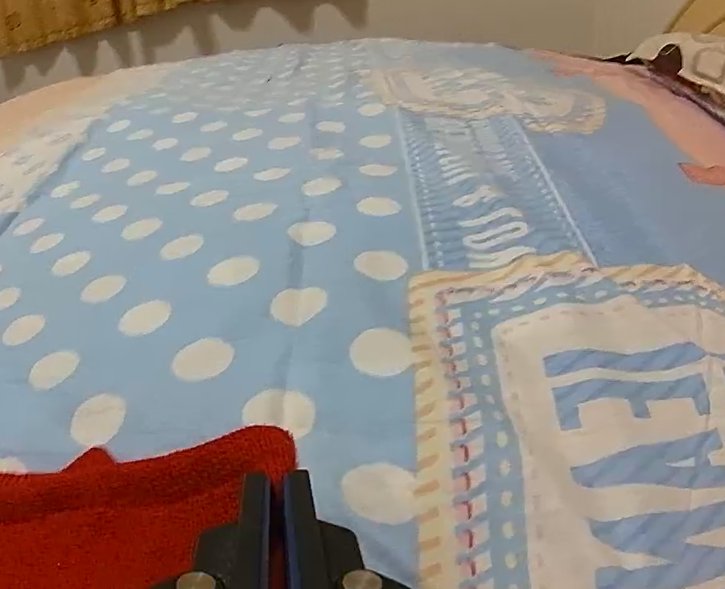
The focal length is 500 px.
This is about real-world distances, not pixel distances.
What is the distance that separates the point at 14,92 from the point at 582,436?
239.7cm

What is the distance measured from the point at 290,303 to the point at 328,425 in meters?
0.084

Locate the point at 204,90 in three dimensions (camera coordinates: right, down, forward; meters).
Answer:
(-0.216, -0.305, 0.657)

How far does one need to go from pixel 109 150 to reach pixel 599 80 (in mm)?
779

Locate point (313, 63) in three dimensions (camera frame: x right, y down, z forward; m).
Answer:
(-0.068, -0.401, 0.788)

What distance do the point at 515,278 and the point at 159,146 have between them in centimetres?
39.3

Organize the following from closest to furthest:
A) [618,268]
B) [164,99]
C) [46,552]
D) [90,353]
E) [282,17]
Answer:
[46,552], [90,353], [618,268], [164,99], [282,17]

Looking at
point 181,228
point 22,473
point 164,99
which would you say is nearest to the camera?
point 22,473

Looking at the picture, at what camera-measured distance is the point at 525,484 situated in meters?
0.180

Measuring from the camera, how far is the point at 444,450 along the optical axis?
0.192 m

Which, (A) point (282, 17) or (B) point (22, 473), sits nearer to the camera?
(B) point (22, 473)

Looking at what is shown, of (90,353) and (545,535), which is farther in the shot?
(90,353)

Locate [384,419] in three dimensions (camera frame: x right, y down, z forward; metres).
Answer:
(0.010, 0.052, 0.203)

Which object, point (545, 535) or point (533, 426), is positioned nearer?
point (545, 535)

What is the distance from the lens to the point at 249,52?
3.151 feet

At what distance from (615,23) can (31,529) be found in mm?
2075

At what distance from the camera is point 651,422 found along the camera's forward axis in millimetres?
202

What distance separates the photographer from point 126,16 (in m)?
1.516

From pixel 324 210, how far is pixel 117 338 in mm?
167

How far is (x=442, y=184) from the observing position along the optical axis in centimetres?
37.7

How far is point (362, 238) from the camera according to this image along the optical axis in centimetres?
31.3

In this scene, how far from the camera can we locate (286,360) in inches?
9.05

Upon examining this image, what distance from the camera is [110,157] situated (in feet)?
1.556
